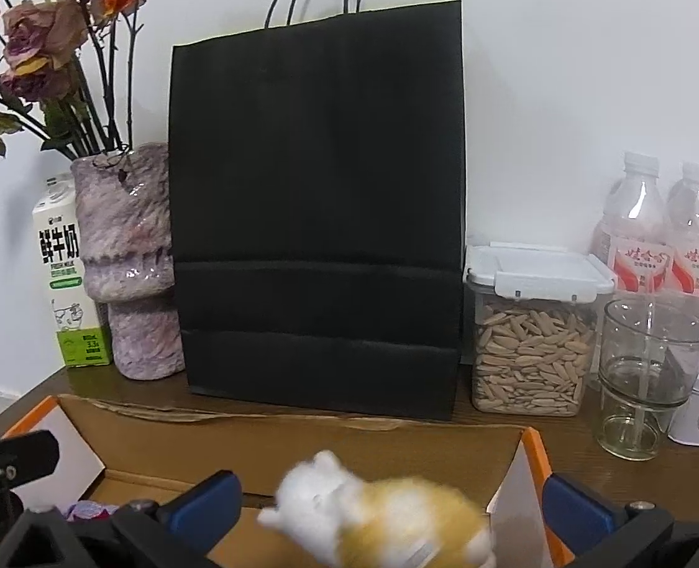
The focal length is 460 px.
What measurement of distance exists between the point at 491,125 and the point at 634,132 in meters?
0.143

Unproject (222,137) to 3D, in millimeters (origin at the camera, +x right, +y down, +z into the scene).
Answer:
(-108, -127, 369)

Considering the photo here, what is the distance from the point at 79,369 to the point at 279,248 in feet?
1.106

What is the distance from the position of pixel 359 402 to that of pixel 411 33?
11.83 inches

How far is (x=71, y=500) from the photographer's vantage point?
26.2cm

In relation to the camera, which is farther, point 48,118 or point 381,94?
point 48,118

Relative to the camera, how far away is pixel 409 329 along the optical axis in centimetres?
36.2

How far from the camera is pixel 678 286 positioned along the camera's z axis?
344mm

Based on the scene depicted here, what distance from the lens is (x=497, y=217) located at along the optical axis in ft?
1.429

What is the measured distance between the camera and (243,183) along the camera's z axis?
1.227ft

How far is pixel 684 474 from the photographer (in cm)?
26.4

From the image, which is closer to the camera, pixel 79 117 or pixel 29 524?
pixel 29 524

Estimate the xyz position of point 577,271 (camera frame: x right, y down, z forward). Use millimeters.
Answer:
(181, -15, 339)

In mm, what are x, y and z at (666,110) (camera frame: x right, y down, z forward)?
(297, -187, 351)

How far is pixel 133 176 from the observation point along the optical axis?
401mm

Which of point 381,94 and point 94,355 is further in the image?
point 94,355

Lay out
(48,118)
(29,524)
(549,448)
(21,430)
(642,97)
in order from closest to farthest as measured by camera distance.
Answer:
1. (29,524)
2. (21,430)
3. (549,448)
4. (642,97)
5. (48,118)

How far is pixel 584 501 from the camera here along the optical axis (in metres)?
0.095

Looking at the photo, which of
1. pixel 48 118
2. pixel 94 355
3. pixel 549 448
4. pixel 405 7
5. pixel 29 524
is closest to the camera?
pixel 29 524

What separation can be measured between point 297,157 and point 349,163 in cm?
4.3

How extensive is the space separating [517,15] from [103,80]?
14.99 inches

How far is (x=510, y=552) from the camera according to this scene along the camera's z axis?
0.196 metres

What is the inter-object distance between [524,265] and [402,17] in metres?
0.217
